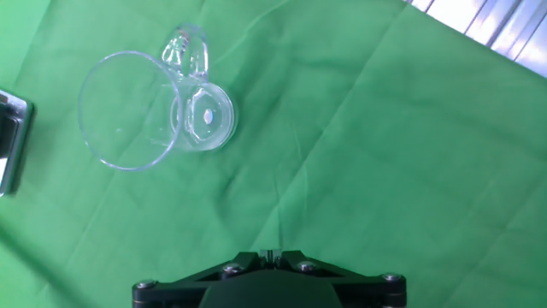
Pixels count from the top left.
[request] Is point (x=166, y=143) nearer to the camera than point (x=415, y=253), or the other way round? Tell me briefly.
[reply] Going with point (x=415, y=253).
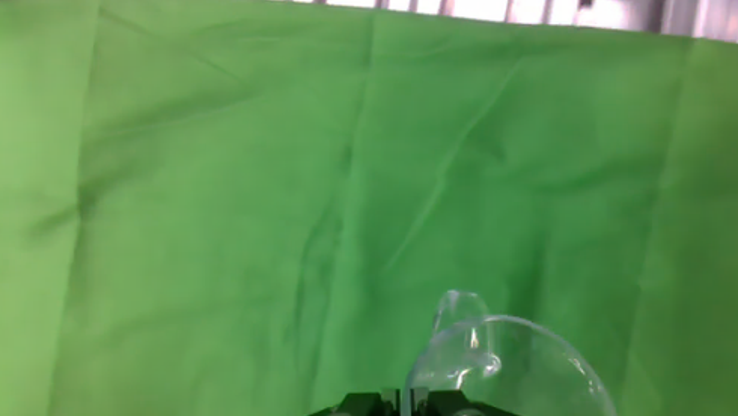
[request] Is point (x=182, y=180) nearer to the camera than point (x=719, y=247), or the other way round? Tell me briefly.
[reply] Going with point (x=719, y=247).
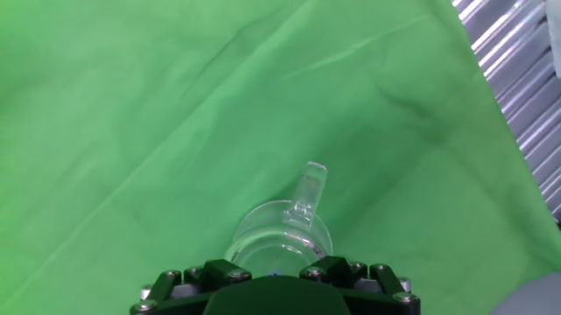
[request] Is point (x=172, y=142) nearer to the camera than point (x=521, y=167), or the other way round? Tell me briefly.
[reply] Going with point (x=172, y=142).
